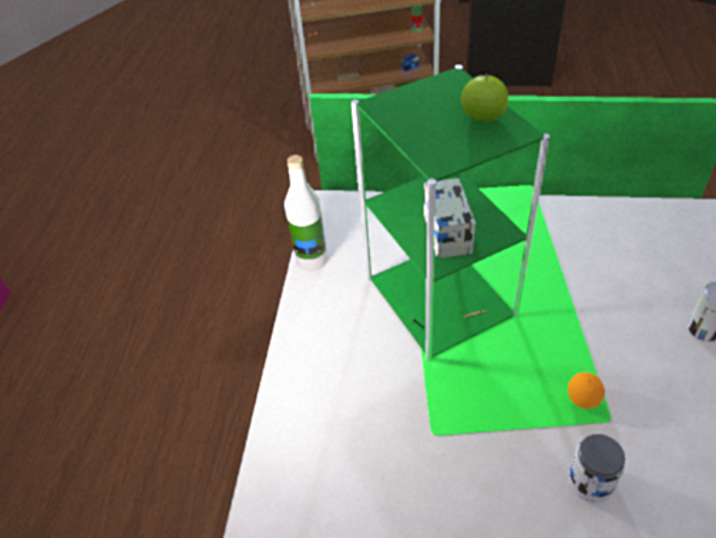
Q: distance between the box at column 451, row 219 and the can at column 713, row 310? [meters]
0.57 m
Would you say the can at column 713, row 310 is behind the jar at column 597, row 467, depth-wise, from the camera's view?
yes
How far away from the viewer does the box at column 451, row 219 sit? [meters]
1.17 m
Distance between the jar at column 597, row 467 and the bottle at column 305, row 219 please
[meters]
0.76 m
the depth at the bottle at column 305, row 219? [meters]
1.43 m
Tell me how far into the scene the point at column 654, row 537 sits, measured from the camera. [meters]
1.09 m
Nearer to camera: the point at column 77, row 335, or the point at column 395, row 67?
the point at column 77, row 335
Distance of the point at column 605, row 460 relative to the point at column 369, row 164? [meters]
1.13 m
